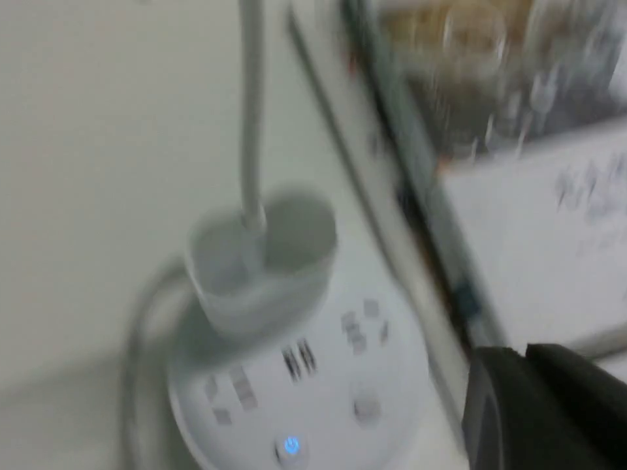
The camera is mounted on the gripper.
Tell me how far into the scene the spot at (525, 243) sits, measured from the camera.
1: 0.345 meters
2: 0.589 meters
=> 1
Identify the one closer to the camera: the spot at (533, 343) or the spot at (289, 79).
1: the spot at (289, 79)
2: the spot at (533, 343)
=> 2
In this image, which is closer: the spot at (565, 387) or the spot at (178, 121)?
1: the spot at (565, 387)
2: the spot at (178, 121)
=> 1
